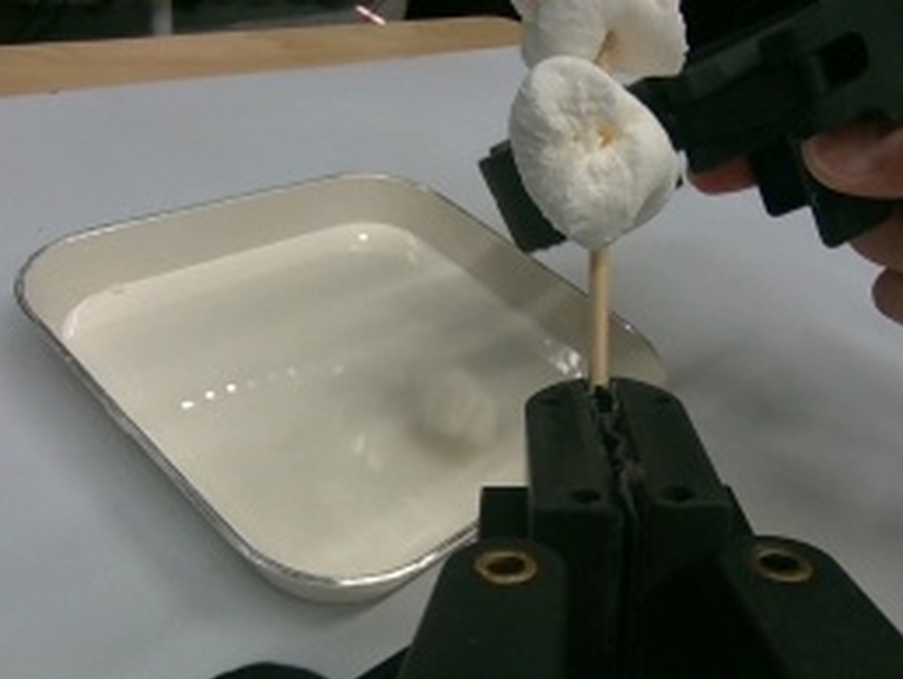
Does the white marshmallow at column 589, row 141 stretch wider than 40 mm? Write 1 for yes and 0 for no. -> 0
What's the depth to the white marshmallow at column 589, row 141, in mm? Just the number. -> 109
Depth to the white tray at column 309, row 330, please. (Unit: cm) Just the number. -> 24.5
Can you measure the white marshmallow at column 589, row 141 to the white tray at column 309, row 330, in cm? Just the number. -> 15.8
